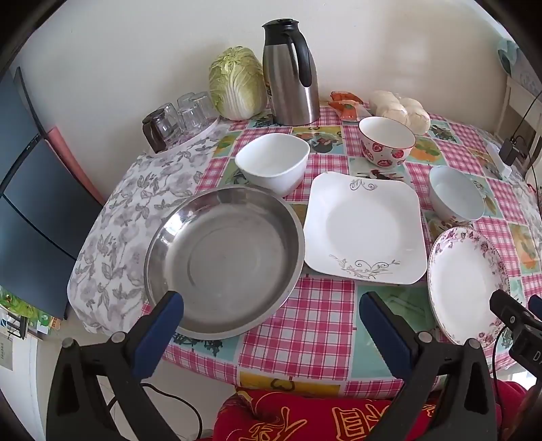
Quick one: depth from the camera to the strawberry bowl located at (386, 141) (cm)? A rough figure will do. Around 35 cm.
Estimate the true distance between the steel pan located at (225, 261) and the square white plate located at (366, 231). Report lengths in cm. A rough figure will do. Around 20 cm.
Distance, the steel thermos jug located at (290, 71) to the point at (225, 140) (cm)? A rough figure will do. Around 23 cm.
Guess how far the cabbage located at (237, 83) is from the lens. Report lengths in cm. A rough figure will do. Around 40 cm.
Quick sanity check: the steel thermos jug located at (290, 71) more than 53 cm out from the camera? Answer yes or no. No.
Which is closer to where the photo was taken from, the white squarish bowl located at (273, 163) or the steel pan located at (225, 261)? The steel pan.
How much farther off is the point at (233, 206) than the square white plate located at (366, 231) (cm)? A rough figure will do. Around 7 cm.
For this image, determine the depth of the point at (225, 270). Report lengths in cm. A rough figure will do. Around 28 cm.
